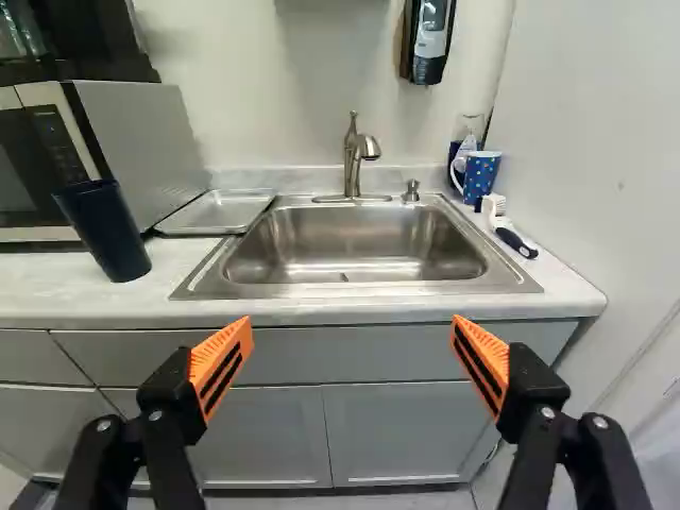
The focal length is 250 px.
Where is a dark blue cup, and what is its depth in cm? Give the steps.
Position in the image: (106, 232)
Edges: (81, 181), (126, 281)
Size in pixels = sqrt((126 - 81)^2 + (281 - 181)^2) = 110 px
True size: about 18.7 cm
Depth = focal length * true size / size in pixels = 250 * 18.7 / 110 = 42.5 cm
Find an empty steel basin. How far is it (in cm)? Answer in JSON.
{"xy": [355, 253], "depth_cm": 86.6}
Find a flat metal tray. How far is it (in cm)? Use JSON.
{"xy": [219, 214], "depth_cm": 73.7}
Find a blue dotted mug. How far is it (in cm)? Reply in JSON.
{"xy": [480, 176], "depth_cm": 72.2}
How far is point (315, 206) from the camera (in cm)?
80.2
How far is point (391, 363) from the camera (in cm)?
47.9
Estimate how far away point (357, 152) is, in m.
0.688
